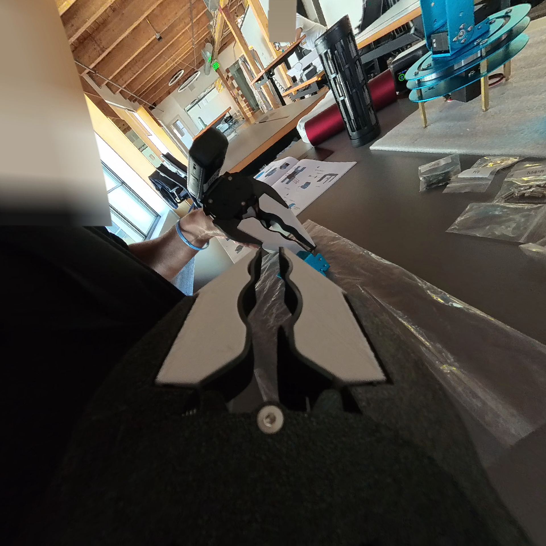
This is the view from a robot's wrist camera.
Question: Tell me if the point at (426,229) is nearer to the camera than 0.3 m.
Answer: yes

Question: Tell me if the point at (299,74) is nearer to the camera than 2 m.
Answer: no

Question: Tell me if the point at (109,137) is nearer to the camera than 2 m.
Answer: no

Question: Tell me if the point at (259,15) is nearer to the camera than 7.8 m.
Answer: yes

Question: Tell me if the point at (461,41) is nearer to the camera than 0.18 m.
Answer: no

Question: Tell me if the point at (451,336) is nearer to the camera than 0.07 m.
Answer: no

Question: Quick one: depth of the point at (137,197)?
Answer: 4.40 m

